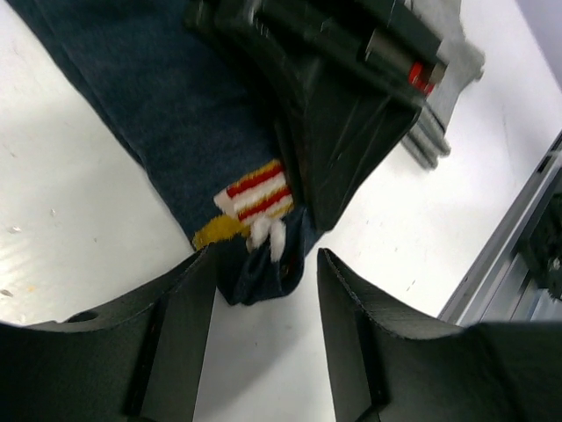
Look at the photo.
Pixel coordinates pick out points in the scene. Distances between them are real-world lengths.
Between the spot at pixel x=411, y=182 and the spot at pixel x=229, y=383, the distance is 20.2 centimeters.
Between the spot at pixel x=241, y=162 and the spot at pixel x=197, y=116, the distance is 3.2 centimeters.
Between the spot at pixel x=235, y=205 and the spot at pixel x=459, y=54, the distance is 30.3 centimeters.
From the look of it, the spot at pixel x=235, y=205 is 17.3 centimeters from the camera.
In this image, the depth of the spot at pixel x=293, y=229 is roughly 17.7 centimeters.
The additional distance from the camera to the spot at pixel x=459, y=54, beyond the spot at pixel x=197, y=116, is 16.1 centimeters.
